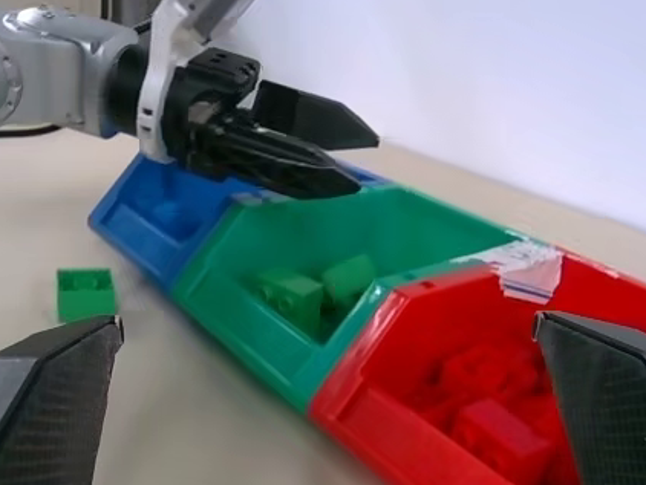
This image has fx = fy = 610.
[request] please estimate depth for the point at (429, 213)
Use centimetres. Just the number.
[reply] 40.5
[request] please estimate depth for the point at (362, 314)
Use centimetres. Just the number.
[reply] 26.5
[request] please estimate depth for the point at (273, 461)
Use centimetres. Just the number.
[reply] 25.5
[request] please estimate depth for the point at (322, 369)
Use centimetres. Just the number.
[reply] 26.2
[request] please estimate depth for the point at (342, 378)
Use centimetres. Just the number.
[reply] 25.4
[request] please estimate depth for the point at (270, 143)
Use centimetres. Just the number.
[reply] 30.7
